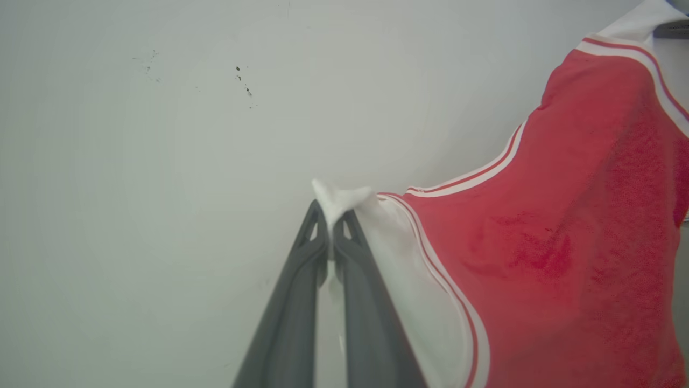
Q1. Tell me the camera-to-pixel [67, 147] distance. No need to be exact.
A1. The distance from the camera to pixel [67, 147] is 29 cm.

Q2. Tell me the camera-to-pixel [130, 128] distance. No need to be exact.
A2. The distance from the camera to pixel [130, 128] is 31 cm.

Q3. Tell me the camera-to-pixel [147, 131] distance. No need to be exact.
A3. The distance from the camera to pixel [147, 131] is 32 cm.

